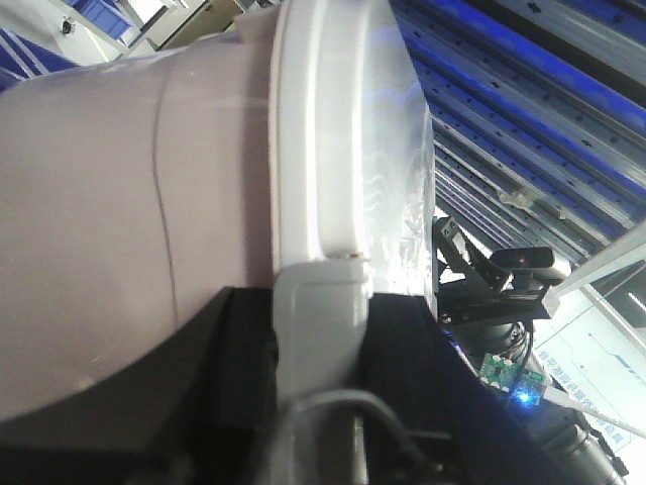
- Quick one: depth of the white bin at [122, 201]? Measure in cm.
- roughly 15.7 centimetres
- I wonder if the surface at [594, 212] is further away from the camera than the surface at [47, 419].
- yes
- How much distance separates the camera from the surface at [423, 228]? Measure in cm.
- roughly 24.3 centimetres
- Depth check: is the surface at [286, 364] in front of the surface at [401, 251] from the camera's point of view?
- yes
- Give the depth of the surface at [460, 293] relative to the camera. Measure in cm.
- roughly 40.3 centimetres
- Please report the distance between the lens and the surface at [221, 211]. Measure in cm.
- roughly 11.8 centimetres
